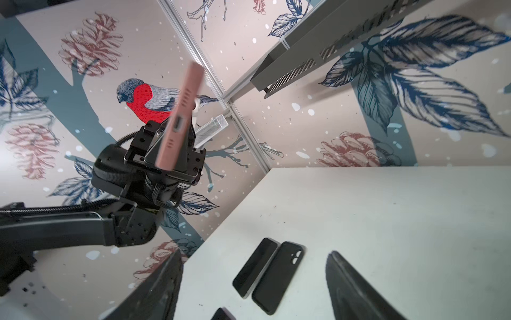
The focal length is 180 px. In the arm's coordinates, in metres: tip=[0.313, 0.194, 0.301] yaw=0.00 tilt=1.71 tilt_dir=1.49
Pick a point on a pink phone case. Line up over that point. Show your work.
Pink phone case: at (178, 126)
Spot straight below the gripper: below the picture
Error right in the picture ≈ -0.012 m
Error up in the picture ≈ 0.043 m
Picture right, in the arm's axes = (cos(yaw), sin(yaw)) = (cos(0.00), sin(0.00)) = (1.000, 0.000)
Picture up, in the arm's axes = (-sin(yaw), cos(yaw)) = (0.000, 1.000)
Move = error right · picture right + error up · picture up = -0.012 · (1.000, 0.000) + 0.043 · (0.000, 1.000) = (-0.012, 0.043) m
New position = tip + move = (0.313, 0.194) + (-0.012, 0.043) = (0.301, 0.237) m
Length of the move = √((-0.012)² + 0.043²) = 0.045 m
Lined up to begin with (within 0.02 m)? 0.045 ≥ 0.02, so no
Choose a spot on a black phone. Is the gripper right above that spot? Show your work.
Black phone: at (275, 279)
Spot straight below the gripper: below the picture
Error right in the picture ≈ -0.106 m
Error up in the picture ≈ 0.244 m
Picture right, in the arm's axes = (cos(yaw), sin(yaw)) = (cos(0.00), sin(0.00)) = (1.000, 0.000)
Picture up, in the arm's axes = (-sin(yaw), cos(yaw)) = (0.000, 1.000)
Move = error right · picture right + error up · picture up = -0.106 · (1.000, 0.000) + 0.244 · (0.000, 1.000) = (-0.106, 0.244) m
New position = tip + move = (0.313, 0.194) + (-0.106, 0.244) = (0.207, 0.438) m
Length of the move = √((-0.106)² + 0.244²) = 0.266 m
Lined up (within 0.02 m)? 0.266 ≥ 0.02, so no
